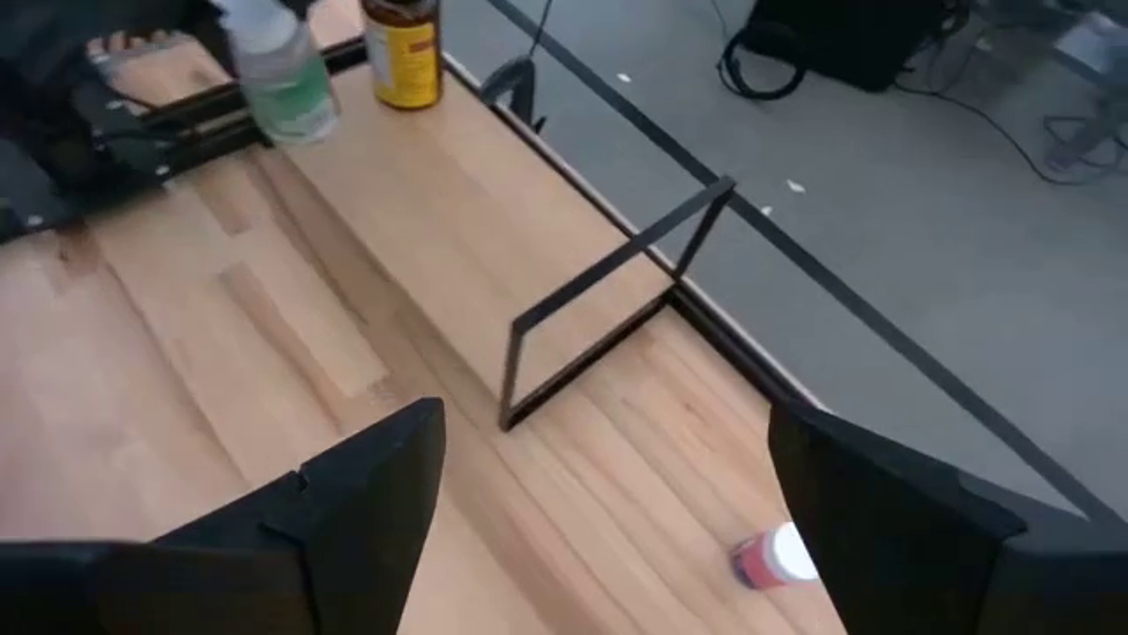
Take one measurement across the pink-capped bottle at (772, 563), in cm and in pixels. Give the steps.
Physical size ≈ 3.8 cm
Edges: (761, 533), (781, 586)
Size in the image = sqrt((781 - 761)^2 + (586 - 533)^2) = 57 px
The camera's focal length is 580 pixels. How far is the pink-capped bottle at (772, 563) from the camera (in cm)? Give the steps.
Depth = focal length * physical size / size in the image = 580 * 3.8 / 57 = 38.7 cm
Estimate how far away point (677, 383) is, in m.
0.529
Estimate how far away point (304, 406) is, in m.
0.472
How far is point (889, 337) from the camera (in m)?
1.661
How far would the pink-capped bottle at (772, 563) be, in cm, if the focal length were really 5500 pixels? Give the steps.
Depth = focal length * physical size / size in the image = 5500 * 3.8 / 57 = 366.7 cm
